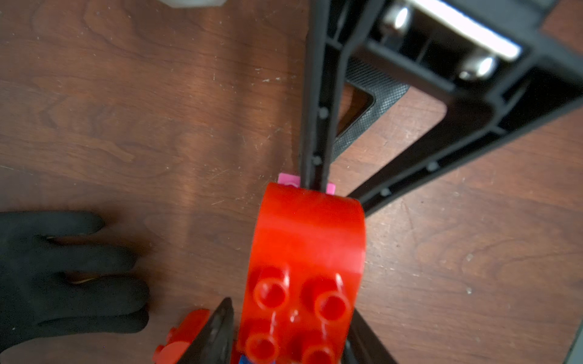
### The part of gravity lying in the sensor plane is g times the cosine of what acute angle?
84 degrees

